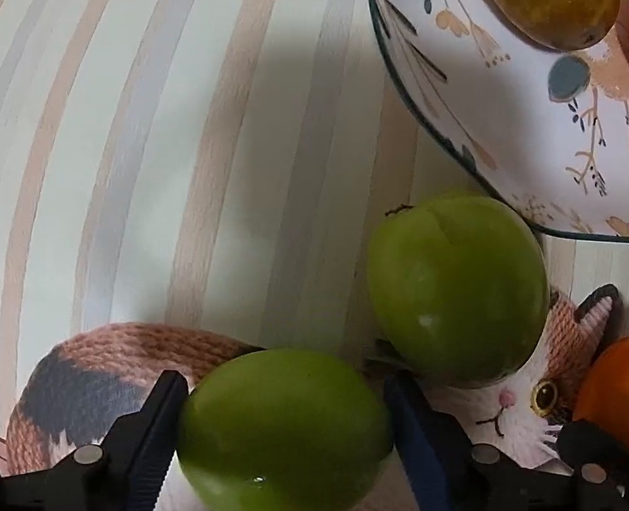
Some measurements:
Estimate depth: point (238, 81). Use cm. about 14.0 centimeters
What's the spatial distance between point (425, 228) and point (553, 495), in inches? about 2.8 inches
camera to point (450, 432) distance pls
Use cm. about 8.1 centimeters
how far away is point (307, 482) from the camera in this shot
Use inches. about 3.2 inches
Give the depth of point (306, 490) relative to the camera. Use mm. about 81 millimeters
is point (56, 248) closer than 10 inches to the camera yes
